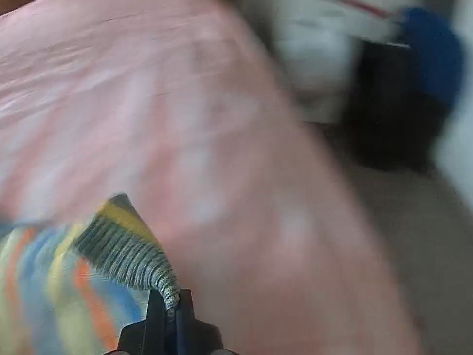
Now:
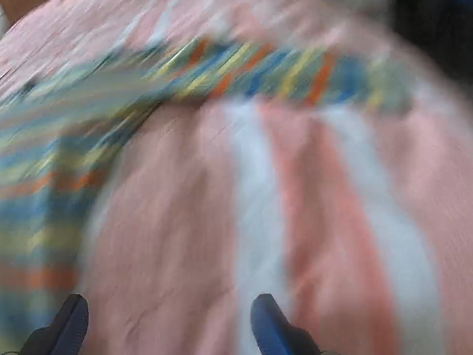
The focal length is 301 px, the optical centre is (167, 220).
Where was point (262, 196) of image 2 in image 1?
out of view
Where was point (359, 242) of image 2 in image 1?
out of view
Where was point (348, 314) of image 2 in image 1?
out of view
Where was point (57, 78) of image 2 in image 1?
out of view
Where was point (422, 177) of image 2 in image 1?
out of view
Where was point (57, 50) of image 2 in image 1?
out of view
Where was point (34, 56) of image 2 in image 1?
out of view
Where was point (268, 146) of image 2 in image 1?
out of view
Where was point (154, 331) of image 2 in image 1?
out of view
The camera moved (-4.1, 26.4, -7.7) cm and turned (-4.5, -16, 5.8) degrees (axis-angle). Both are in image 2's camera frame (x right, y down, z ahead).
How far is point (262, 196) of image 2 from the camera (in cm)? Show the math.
Match in image 1: out of view, so can't triangulate
Depth by eye ≈ 17.8 cm
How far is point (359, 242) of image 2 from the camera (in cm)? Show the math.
Match in image 1: out of view, so can't triangulate
Depth by eye ≈ 13.8 cm
